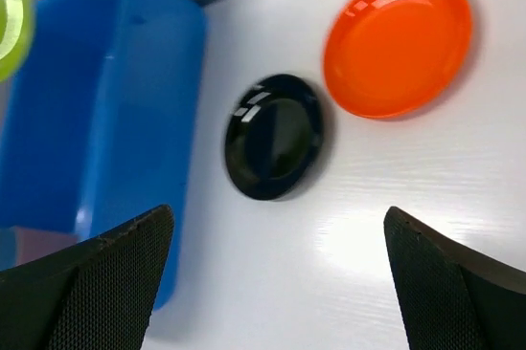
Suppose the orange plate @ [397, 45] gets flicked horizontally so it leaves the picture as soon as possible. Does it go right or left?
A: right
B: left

A

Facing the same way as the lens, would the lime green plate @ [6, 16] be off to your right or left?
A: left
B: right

A

